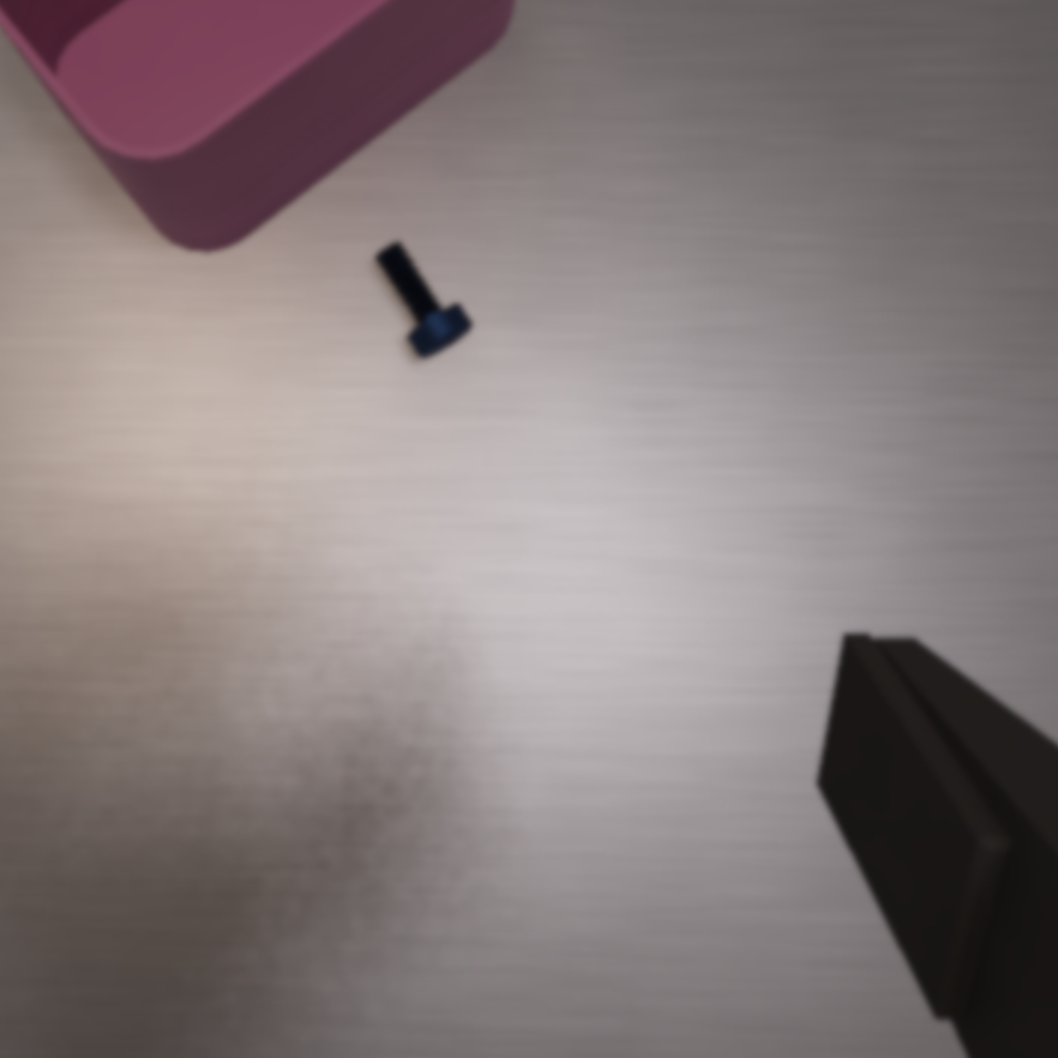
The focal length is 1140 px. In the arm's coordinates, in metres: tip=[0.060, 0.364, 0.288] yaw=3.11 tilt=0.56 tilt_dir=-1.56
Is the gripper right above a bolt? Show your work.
Bolt: pixel (424, 304)
Where the gripper would land: (395, 622)
Gap right in the image: about 0.009 m
Gap up in the image: about 0.090 m
Image right, in the arm's axes = (cos(yaw), sin(yaw)) = (cos(3.11), sin(3.11)) = (-1.000, 0.032)
Image up, in the arm's axes = (-sin(yaw), cos(yaw)) = (-0.032, -1.000)
Move = gap right * image right + gap up * image up = 0.009 * (-1.000, 0.032) + 0.090 * (-0.032, -1.000) = (-0.012, -0.090) m
Goal = tip + move = (0.060, 0.364) + (-0.012, -0.090) = (0.048, 0.274) m
Distance to move = sqrt((-0.012)^2 + (-0.090)^2) = 0.091 m
Lined up (within 0.02 m)? 0.091 >= 0.02, so no
